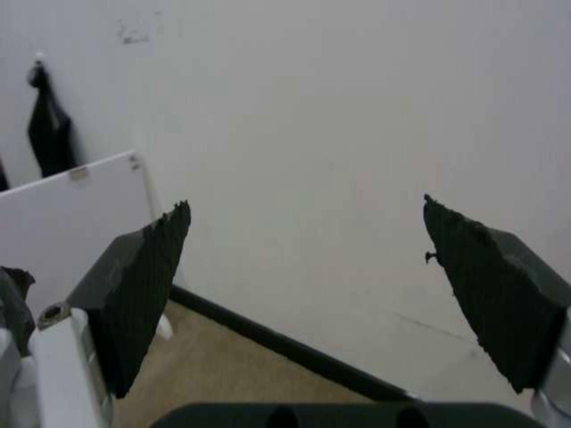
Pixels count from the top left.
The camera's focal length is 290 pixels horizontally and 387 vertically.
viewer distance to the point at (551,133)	41.9 cm
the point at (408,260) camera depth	57.6 cm
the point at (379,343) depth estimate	66.5 cm
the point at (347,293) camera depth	66.9 cm
